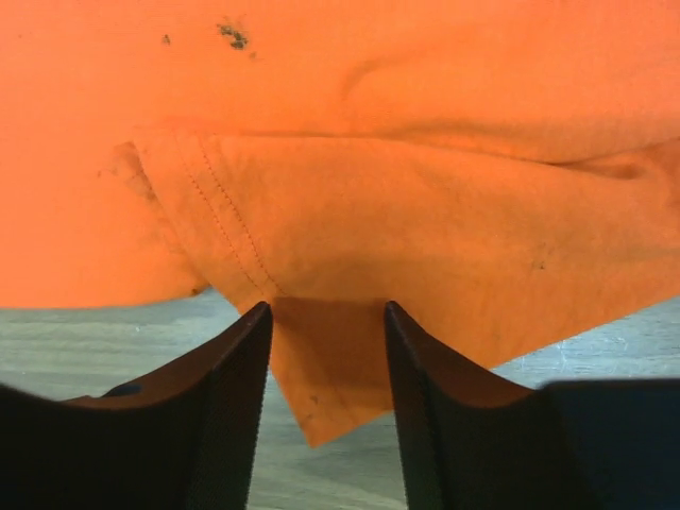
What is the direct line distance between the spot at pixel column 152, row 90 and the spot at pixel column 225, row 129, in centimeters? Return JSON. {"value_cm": 3.3}
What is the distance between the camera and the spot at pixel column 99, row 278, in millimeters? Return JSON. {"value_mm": 173}
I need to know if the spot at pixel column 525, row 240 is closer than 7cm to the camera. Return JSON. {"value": false}
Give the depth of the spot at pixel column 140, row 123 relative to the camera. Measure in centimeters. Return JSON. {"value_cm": 15.8}
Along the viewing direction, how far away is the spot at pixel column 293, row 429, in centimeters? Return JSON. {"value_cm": 16.8}
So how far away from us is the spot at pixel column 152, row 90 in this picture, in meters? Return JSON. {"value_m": 0.155}
